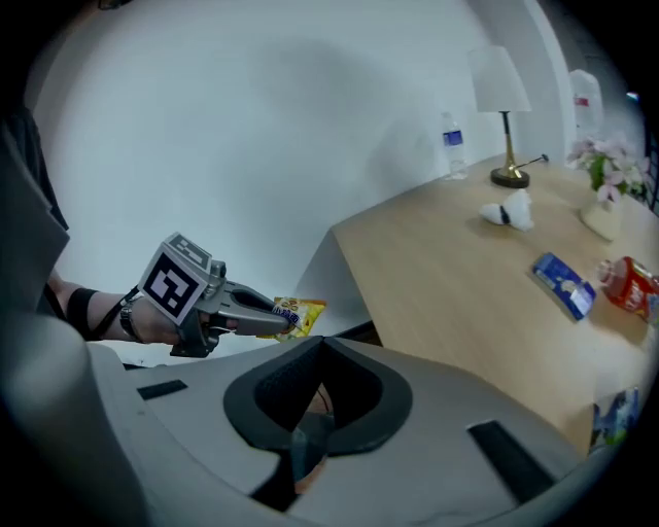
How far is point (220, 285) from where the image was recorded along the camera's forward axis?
0.636ft

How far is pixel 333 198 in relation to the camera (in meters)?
0.48

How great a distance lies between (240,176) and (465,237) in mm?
603

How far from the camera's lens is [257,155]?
0.39 metres

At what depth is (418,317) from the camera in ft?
0.61

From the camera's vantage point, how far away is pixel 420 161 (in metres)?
0.44

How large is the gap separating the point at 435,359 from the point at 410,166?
55.9 cm

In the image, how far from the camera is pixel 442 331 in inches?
6.21

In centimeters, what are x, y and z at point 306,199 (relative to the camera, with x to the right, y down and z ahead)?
(-7.0, -20.2, 47.6)

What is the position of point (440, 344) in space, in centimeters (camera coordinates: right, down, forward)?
(13.4, 9.8, 14.9)

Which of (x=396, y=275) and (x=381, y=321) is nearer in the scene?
(x=381, y=321)

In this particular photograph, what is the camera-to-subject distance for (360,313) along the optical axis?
824mm

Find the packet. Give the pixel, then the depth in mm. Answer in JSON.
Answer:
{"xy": [300, 312], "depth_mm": 231}

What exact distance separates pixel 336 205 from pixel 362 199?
0.306 ft

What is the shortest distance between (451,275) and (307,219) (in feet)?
1.43

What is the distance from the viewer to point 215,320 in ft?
0.54

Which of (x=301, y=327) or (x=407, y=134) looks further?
(x=407, y=134)
